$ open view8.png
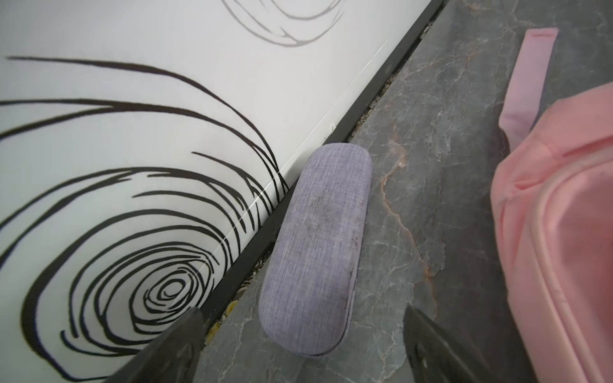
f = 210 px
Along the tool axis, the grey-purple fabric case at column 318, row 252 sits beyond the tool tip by 54 millimetres.
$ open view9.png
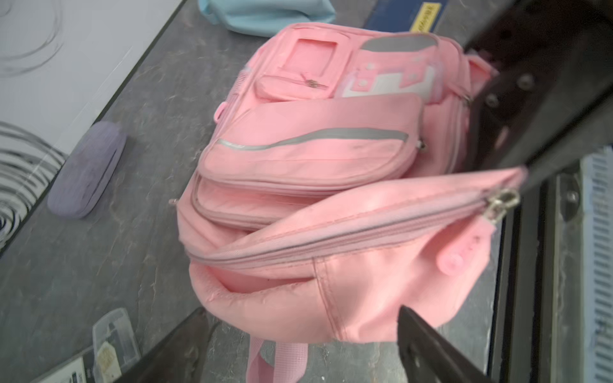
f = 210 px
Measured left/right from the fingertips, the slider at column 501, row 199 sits 95 millimetres to the right.
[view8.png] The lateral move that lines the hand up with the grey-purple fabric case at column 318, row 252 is 11 millimetres to the right.
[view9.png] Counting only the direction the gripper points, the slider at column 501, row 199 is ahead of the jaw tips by 27 millimetres.
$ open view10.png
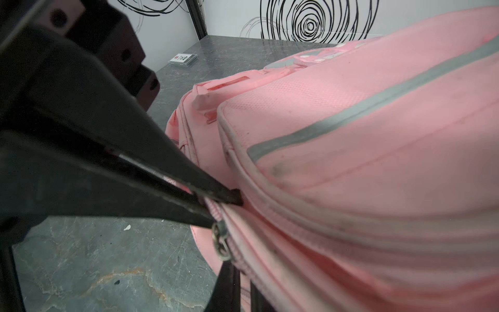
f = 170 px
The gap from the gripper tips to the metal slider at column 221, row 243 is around 26 millimetres.
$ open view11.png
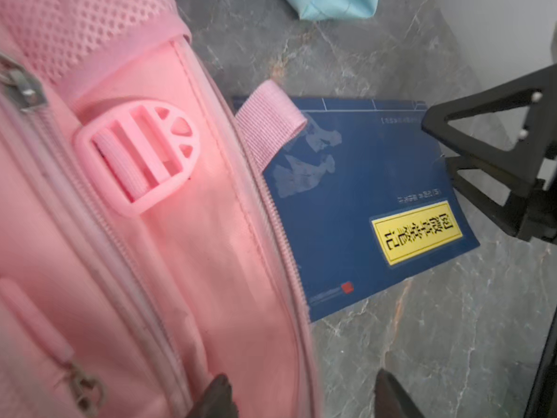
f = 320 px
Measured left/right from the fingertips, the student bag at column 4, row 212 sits 88 millimetres to the left.
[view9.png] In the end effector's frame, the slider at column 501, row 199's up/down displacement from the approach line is 40 millimetres up.
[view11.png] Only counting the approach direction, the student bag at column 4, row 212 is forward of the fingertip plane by 22 millimetres.
